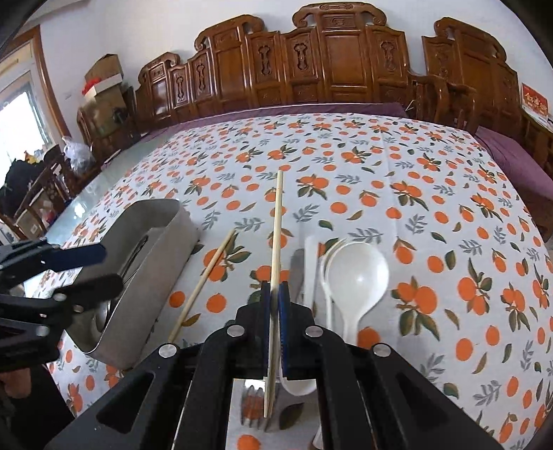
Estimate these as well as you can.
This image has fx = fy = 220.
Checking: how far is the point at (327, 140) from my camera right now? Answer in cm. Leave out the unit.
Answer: 41.3
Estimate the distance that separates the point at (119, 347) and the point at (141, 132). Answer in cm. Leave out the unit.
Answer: 214.5
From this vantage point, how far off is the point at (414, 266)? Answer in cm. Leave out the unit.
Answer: 18.3
